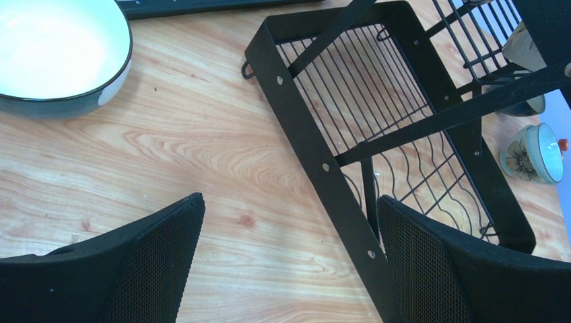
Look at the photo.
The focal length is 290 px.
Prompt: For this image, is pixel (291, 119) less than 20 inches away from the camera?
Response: Yes.

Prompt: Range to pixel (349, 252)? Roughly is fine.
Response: 12 inches.

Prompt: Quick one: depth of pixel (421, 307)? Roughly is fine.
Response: 4 inches.

